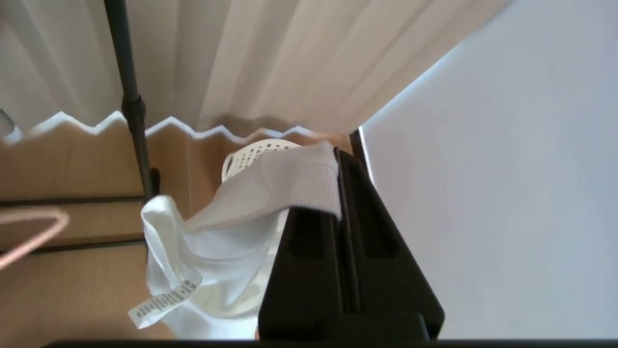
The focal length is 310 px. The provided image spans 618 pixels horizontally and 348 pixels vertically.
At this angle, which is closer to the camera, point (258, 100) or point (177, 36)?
point (177, 36)

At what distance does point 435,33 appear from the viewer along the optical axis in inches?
41.31

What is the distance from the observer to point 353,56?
1.100 metres

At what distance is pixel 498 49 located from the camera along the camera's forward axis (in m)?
1.004

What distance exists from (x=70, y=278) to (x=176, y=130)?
68.5cm

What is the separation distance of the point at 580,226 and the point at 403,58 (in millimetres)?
753

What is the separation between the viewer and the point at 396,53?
3.686 ft

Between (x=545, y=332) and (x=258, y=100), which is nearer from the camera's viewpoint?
(x=545, y=332)

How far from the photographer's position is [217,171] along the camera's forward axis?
1.408 meters

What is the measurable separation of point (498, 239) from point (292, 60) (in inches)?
35.91

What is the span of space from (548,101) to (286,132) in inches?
41.91

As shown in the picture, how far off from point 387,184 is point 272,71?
2.508ft

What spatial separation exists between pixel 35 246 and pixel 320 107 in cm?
118.5

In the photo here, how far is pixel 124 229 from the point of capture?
3.921 feet

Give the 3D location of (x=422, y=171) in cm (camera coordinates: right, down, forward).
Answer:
(47.3, -1.7, 131.0)

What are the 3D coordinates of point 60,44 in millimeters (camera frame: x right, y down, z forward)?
(-679, -358, 848)

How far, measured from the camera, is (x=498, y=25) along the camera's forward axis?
99.6cm

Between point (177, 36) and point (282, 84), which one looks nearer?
point (177, 36)

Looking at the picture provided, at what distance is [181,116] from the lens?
1.356 m

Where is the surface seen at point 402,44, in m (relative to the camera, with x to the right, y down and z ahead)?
(0.322, -0.451, 1.081)

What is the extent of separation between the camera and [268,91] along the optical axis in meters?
1.216
